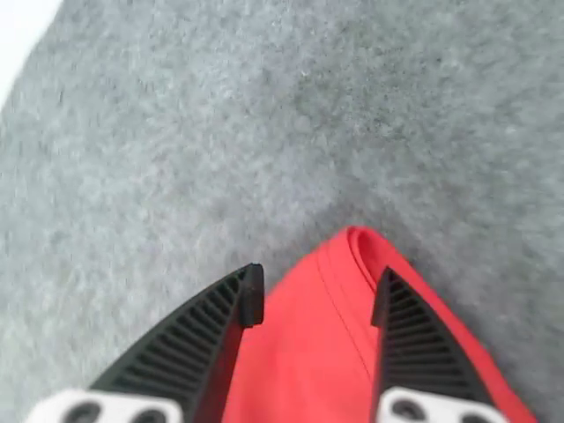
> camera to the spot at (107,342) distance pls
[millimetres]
~245 millimetres
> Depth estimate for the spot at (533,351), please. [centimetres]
~17.4 centimetres
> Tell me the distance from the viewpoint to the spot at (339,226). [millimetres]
~200 millimetres
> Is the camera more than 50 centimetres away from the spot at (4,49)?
No
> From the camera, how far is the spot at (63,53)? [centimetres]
~25.4 centimetres
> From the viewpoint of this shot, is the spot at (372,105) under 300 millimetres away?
Yes
